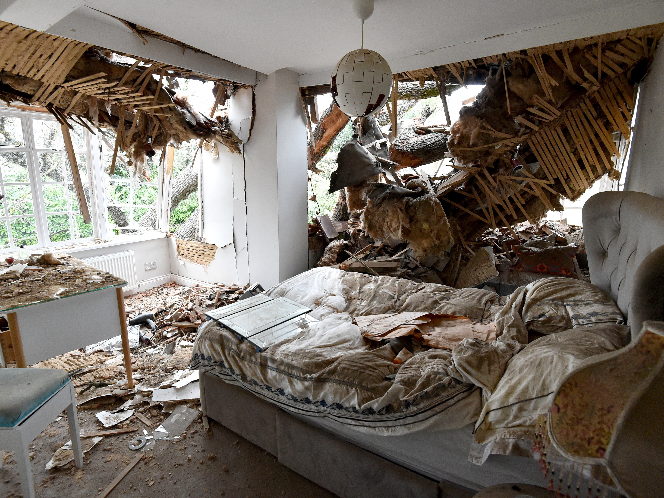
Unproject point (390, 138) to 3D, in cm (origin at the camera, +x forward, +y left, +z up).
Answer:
(447, -75, 144)

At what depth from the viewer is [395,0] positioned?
7.19 feet

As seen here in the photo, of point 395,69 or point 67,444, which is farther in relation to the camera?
point 395,69

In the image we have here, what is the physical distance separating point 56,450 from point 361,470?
75.3 inches

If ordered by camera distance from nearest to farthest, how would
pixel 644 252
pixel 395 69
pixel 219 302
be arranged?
pixel 644 252, pixel 395 69, pixel 219 302

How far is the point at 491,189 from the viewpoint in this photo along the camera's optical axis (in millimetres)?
3656

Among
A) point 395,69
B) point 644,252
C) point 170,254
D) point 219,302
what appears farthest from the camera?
point 170,254

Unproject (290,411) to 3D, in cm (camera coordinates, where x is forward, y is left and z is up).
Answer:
(183, 23, -88)

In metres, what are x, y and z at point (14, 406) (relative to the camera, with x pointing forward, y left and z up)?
(1.45, 1.42, -0.70)

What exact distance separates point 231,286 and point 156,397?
2.20m

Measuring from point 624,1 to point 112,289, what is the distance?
3.92 m

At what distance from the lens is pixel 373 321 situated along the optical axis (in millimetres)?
2256

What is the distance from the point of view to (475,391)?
1.44 meters

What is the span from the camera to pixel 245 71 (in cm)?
370

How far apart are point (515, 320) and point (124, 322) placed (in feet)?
8.46

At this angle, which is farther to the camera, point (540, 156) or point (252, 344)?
point (540, 156)

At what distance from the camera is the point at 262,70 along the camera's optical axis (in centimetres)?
359

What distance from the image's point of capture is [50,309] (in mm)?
2078

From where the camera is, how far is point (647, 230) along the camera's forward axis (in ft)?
5.03

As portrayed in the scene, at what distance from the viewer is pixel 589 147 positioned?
3.07m

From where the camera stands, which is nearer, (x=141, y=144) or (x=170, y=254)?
(x=141, y=144)

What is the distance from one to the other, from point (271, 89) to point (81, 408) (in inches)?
134

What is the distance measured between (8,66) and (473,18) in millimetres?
3414
